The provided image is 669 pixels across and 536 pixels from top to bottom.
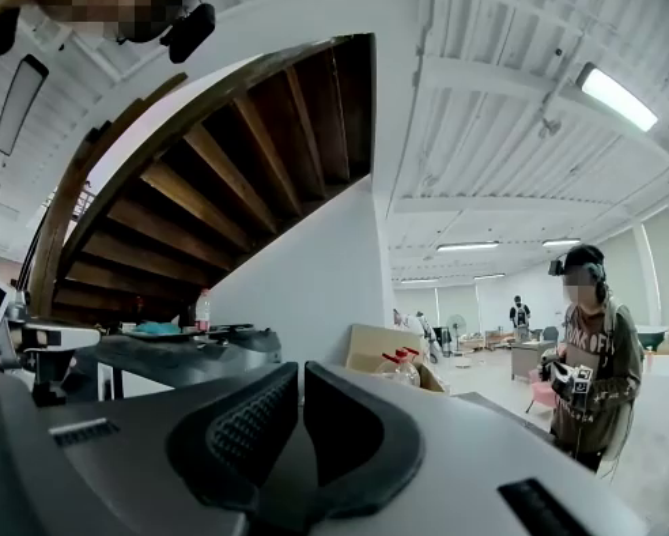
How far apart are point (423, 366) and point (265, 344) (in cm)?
110.8

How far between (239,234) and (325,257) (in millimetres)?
749

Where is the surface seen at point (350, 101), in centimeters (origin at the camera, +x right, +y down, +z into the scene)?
(13.7, -110.5, 114.6)

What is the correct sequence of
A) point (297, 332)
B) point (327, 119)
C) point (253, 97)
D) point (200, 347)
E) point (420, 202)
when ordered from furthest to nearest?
point (420, 202) → point (297, 332) → point (327, 119) → point (253, 97) → point (200, 347)

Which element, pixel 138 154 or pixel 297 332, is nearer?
pixel 138 154

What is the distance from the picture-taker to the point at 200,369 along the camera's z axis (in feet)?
1.576

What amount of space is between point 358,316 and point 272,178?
1239mm

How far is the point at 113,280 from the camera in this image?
35.42 inches

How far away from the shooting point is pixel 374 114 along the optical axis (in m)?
1.156

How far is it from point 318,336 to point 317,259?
0.660 meters

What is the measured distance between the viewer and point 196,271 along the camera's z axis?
152.4 centimetres

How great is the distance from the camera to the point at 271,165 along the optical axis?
1118 millimetres

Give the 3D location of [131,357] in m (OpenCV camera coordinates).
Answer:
(-0.575, 0.267, 0.392)

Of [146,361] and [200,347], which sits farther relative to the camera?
[200,347]

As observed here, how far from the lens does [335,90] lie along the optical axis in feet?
3.105

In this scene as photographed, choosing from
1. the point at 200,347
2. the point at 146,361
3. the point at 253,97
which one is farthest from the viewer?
the point at 253,97

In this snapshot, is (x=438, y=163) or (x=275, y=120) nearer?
(x=275, y=120)

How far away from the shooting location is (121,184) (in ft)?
1.839

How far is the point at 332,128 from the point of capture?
121.6 centimetres

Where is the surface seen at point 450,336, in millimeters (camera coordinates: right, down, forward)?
(3344, 1937, 5432)

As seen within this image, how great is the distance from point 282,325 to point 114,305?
1.388 metres

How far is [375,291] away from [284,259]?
83.7cm

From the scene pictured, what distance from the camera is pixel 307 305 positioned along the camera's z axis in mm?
1700
